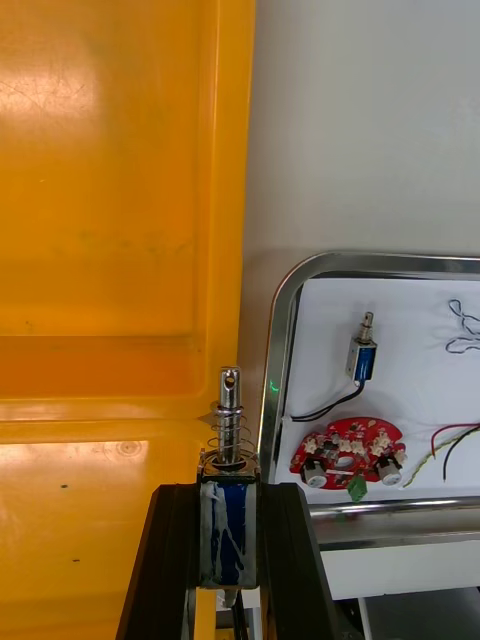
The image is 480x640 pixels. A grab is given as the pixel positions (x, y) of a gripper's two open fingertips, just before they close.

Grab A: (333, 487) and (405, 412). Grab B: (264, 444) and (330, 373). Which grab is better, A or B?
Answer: A

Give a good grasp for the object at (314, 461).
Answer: [[334, 479], [395, 412]]

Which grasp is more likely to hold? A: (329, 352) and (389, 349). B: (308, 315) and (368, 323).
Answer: A

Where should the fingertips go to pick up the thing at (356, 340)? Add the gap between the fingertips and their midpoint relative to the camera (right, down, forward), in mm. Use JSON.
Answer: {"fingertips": [[334, 354], [381, 356]], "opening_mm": 38, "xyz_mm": [95, 34, 291]}

